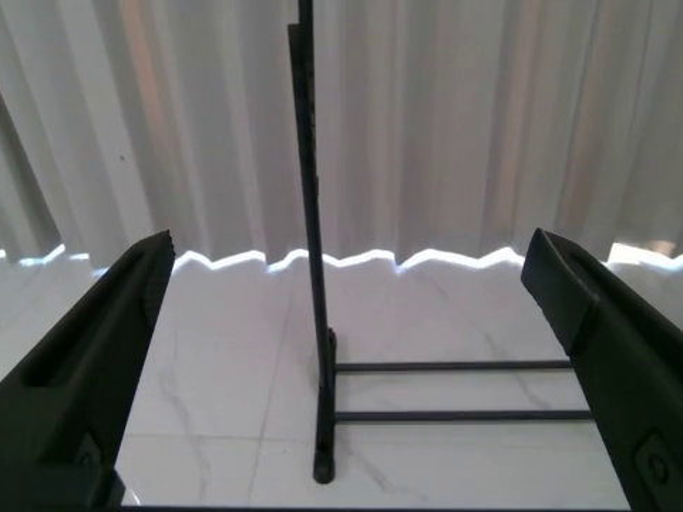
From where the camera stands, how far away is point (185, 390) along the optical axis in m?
1.025

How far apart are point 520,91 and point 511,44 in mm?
123

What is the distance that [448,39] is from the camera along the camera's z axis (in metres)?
1.169

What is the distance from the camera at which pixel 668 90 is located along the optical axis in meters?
1.234

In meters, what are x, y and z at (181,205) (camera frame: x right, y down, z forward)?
(-0.508, -0.160, 1.441)

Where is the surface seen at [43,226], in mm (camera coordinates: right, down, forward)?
(-1022, -100, 1518)

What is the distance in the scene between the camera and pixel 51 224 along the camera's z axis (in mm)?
1541

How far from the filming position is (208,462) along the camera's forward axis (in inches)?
34.01

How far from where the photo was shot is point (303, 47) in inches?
24.23

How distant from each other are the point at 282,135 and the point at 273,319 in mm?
520

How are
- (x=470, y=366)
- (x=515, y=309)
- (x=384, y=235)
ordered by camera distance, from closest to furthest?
(x=470, y=366)
(x=515, y=309)
(x=384, y=235)

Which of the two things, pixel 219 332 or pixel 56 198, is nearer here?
pixel 219 332

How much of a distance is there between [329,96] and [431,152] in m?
0.332

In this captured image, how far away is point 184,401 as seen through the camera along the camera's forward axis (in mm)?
996

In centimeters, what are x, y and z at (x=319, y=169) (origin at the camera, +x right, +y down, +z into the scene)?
(-6.5, -25.2, 136.0)

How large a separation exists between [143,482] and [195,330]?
43.6cm

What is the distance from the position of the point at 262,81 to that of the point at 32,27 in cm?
62.2

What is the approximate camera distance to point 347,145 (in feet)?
4.329

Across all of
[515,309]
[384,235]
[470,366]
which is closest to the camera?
[470,366]

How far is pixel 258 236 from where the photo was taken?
4.761ft

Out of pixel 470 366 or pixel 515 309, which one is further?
pixel 515 309

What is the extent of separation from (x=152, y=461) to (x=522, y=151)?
3.948ft
